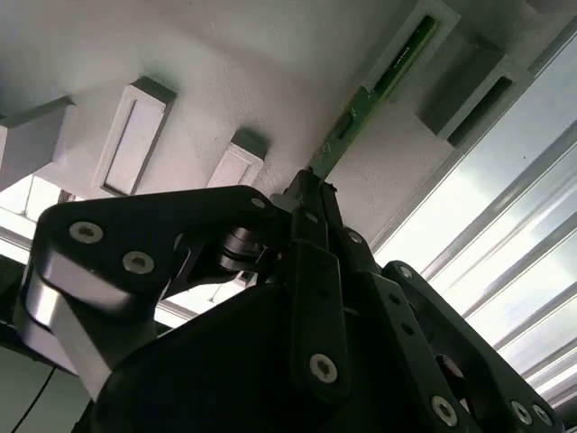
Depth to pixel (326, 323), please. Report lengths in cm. 7.6
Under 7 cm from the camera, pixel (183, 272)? No
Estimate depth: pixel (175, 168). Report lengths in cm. 17.4
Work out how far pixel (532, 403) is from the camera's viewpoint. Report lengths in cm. 8.6
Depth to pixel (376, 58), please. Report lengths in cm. 14.5
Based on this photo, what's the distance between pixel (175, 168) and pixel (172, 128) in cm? 2.0
